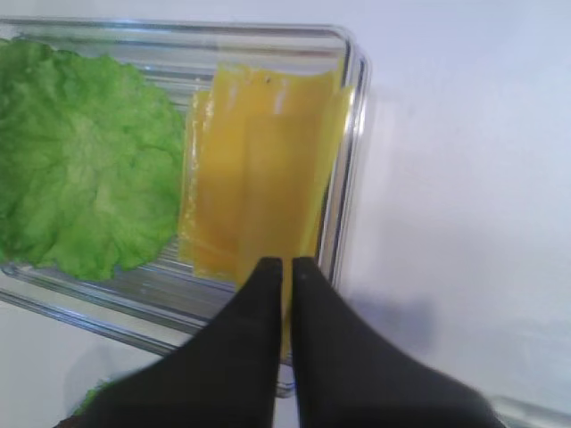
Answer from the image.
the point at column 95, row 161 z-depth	234 millimetres
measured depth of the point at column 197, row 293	232 millimetres
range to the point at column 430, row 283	209 millimetres
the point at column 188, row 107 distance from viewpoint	217 millimetres
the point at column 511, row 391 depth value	199 millimetres
